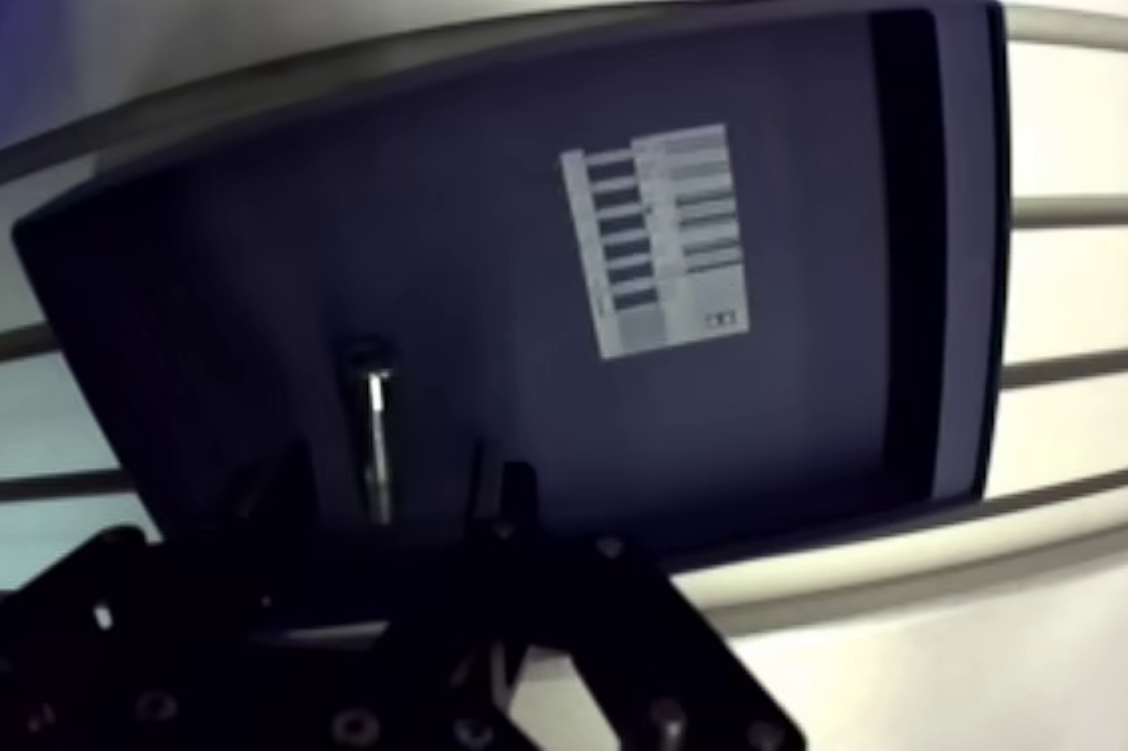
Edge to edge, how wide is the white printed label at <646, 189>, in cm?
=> 3.5 cm
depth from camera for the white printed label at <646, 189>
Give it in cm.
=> 15.9 cm
